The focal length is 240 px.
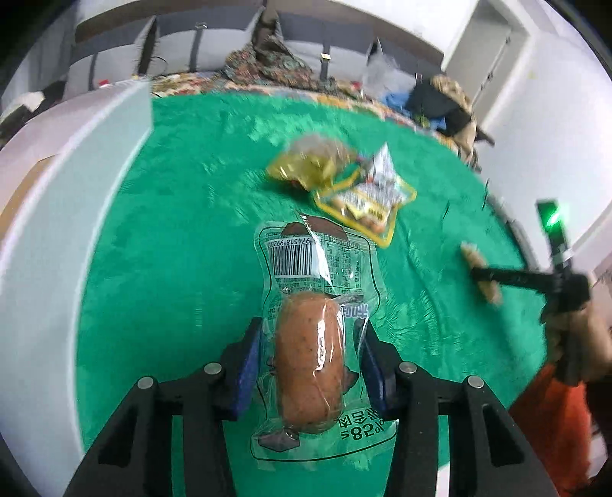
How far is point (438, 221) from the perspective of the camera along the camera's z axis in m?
0.329

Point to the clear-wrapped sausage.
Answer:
[309, 356]

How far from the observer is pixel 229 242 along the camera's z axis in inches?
8.30

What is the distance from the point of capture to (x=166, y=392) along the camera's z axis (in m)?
0.061

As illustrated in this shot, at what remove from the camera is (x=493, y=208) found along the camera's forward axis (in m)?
0.456

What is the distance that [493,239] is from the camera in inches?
14.54

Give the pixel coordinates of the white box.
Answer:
(77,184)

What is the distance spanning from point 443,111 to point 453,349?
1.383 meters

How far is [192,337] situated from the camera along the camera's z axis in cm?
15.5

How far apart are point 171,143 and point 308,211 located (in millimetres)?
240

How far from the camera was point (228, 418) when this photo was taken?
0.199 ft

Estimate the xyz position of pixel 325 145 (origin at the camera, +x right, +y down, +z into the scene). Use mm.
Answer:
(20, -137, 252)

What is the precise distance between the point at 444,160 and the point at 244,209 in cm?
58.5

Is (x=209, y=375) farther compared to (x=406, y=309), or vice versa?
(x=406, y=309)

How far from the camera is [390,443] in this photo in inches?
5.51

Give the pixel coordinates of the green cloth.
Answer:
(172, 268)

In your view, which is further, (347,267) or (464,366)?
(464,366)

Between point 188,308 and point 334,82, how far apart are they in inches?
47.34

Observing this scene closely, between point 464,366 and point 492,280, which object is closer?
point 464,366

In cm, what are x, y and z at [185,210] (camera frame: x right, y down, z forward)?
(-12.8, -5.4, 21.9)
